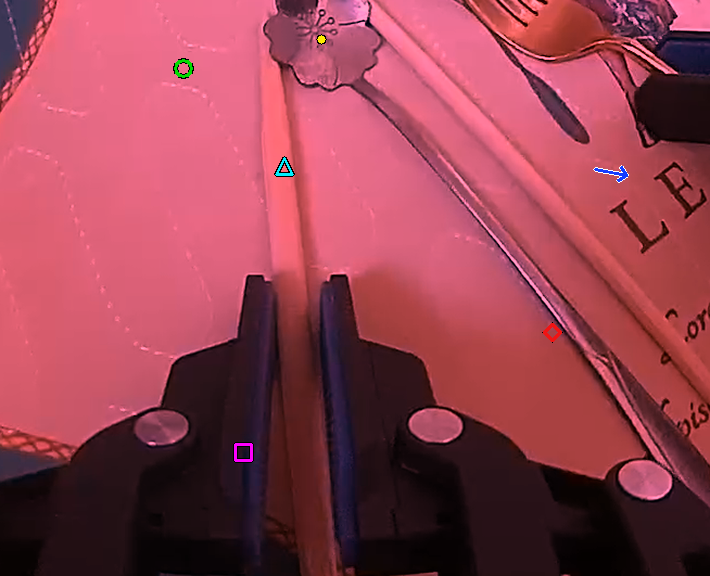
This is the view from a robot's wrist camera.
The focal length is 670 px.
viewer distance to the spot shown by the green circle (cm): 14.9
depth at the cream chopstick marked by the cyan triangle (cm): 14.1
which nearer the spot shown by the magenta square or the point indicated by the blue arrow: spot shown by the magenta square
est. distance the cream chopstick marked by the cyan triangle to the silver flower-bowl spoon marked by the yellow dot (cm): 3.4
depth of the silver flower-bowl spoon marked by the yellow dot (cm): 14.9
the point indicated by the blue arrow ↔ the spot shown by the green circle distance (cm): 10.9
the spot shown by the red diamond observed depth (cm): 13.3
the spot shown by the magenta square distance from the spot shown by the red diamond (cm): 7.5
